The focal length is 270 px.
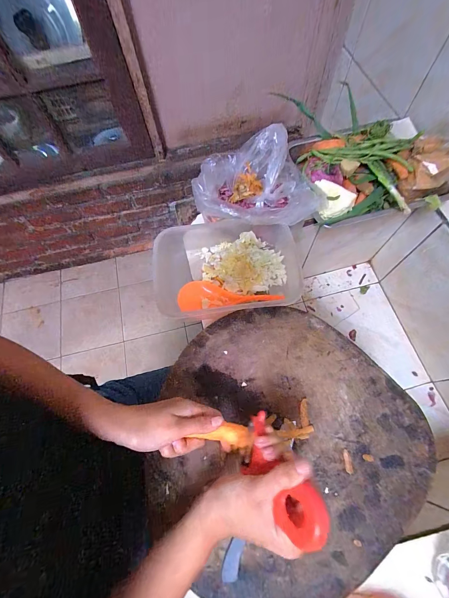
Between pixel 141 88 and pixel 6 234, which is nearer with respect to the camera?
pixel 141 88

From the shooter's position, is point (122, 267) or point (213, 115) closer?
point (213, 115)

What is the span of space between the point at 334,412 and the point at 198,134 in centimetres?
108.7

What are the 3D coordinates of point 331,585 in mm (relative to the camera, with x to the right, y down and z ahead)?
(121, 323, 306)

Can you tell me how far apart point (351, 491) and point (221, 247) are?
1.403 ft

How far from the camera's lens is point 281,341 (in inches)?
16.63

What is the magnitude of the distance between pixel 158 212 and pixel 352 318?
3.007 feet

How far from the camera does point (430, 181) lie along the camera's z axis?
0.53 m

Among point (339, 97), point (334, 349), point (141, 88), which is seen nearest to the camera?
point (334, 349)

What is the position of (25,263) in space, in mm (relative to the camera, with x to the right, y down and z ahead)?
(-944, -168, 1292)

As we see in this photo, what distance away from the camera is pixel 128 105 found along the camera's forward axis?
902 mm

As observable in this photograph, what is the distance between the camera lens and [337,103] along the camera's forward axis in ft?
3.12

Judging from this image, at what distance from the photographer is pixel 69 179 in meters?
1.02

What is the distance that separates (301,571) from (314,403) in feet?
0.60

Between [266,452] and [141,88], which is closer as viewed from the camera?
[266,452]

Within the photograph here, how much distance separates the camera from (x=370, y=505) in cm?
33.4

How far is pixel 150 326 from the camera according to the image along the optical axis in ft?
4.26

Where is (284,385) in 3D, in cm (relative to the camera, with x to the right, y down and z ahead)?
(8.8, 12.7, 39.7)

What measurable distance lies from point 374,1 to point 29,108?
102.3 cm

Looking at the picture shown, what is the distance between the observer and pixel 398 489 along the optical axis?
34.0 centimetres

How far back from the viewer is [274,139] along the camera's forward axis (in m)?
0.50

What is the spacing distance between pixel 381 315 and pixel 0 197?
4.342ft

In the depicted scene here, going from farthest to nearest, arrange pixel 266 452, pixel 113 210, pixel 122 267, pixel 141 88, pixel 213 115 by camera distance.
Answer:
pixel 122 267, pixel 113 210, pixel 213 115, pixel 141 88, pixel 266 452
